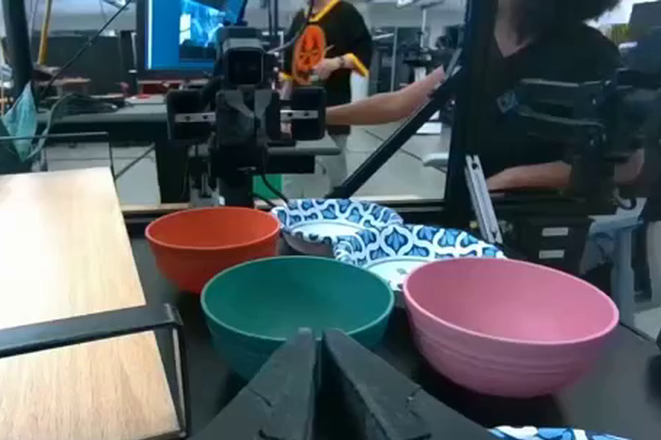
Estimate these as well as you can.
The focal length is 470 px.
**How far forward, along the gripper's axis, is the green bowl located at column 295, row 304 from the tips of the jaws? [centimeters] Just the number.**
30.0

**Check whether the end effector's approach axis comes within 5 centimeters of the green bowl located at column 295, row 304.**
Nope

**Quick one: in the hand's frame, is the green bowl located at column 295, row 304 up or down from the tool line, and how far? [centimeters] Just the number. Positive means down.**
12.5

